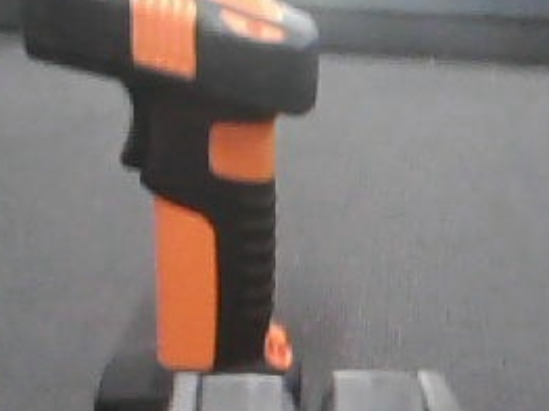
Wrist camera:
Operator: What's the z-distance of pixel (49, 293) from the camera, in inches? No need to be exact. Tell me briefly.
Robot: In camera coordinates, pixel (49, 293) has a depth of 20 inches.
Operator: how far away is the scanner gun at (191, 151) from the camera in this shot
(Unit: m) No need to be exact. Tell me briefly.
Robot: The estimated depth of the scanner gun at (191, 151) from the camera is 0.35 meters.
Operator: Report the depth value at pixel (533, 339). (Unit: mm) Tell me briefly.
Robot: In this image, the depth of pixel (533, 339) is roughly 475 millimeters.
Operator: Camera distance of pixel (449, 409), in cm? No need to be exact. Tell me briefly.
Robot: The camera is separated from pixel (449, 409) by 11 centimeters.
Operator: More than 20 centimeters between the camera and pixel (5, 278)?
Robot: Yes
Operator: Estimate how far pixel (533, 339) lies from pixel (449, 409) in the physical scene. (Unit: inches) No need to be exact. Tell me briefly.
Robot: The distance of pixel (449, 409) from pixel (533, 339) is about 15 inches.
